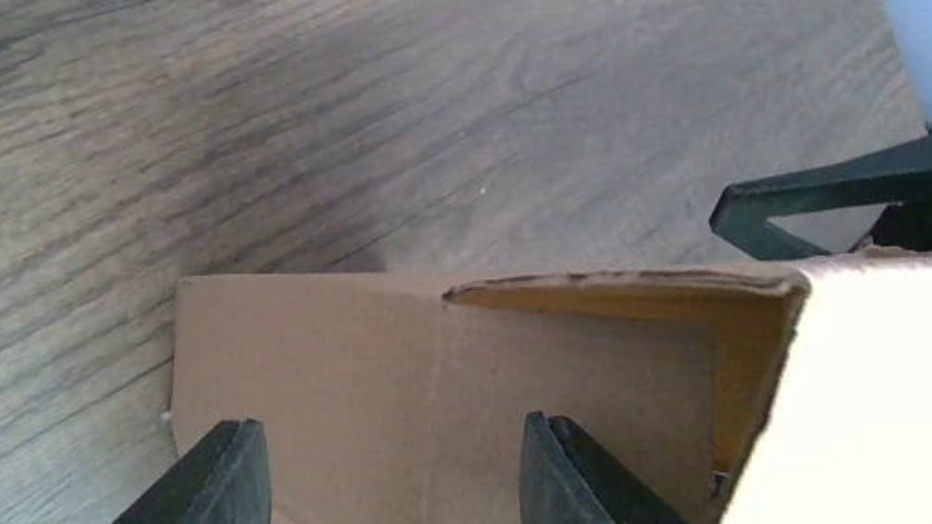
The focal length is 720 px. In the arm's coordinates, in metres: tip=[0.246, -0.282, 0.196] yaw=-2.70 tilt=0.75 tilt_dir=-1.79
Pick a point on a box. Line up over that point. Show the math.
Box: pixel (807, 379)
Spot straight below the gripper: (137, 359)
Error right in the image: about 0.024 m
Error up in the image: about 0.012 m, ignoring height (the point only appears below the landing spot because of the viewpoint)
Image right, in the arm's axes = (cos(yaw), sin(yaw)) = (cos(-2.70), sin(-2.70)) = (-0.904, -0.427)
Image up, in the arm's axes = (-sin(yaw), cos(yaw)) = (0.427, -0.904)
Move = error right * image right + error up * image up = 0.024 * (-0.904, -0.427) + 0.012 * (0.427, -0.904) = (-0.017, -0.021) m
New position = tip + move = (0.246, -0.282) + (-0.017, -0.021) = (0.229, -0.303) m
Length of the move = sqrt((-0.017)^2 + (-0.021)^2) = 0.027 m
Lined up to begin with (within 0.02 m)? 0.027 >= 0.02, so no
